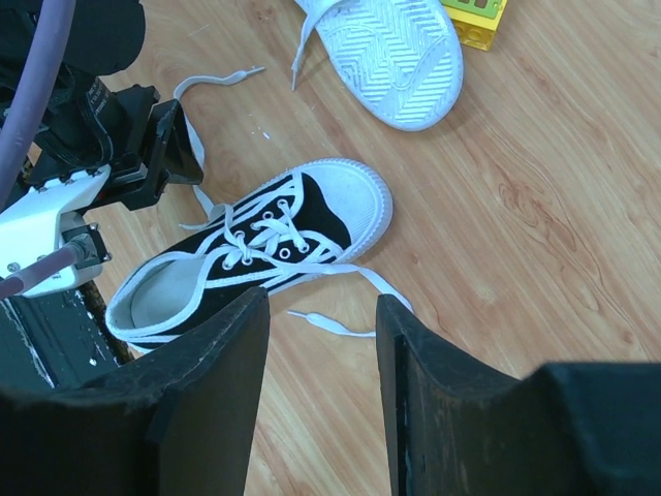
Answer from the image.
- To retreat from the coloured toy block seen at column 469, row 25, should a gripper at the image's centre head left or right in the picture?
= left
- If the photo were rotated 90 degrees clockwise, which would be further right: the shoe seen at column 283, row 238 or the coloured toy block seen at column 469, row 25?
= the coloured toy block
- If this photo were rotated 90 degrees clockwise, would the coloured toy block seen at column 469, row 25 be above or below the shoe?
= below
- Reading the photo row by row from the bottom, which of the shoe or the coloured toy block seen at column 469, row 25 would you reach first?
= the shoe
